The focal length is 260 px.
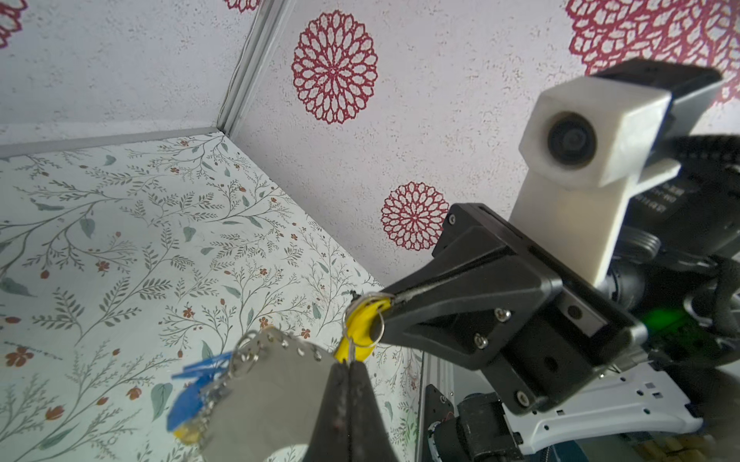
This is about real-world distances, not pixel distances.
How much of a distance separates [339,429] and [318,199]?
0.679m

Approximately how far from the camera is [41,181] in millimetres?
342

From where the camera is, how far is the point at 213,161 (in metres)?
0.574

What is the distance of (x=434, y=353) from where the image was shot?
5.41 inches

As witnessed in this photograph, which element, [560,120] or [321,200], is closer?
[560,120]

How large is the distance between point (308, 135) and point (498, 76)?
0.430 metres

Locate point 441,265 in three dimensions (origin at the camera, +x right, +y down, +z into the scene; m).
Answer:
(0.048, 0.018, 0.132)

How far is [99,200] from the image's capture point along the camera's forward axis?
0.371 meters

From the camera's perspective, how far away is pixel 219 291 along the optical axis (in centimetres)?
39.8

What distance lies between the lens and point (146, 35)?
1.388 ft

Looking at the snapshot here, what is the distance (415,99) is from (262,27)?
0.375 m

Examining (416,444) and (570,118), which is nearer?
(570,118)

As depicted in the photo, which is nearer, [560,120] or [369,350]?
[560,120]

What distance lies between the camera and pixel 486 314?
13.3cm

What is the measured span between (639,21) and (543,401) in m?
0.612

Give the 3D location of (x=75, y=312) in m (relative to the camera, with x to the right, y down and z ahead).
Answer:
(-0.297, 0.087, 0.282)

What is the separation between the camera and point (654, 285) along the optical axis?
0.553ft
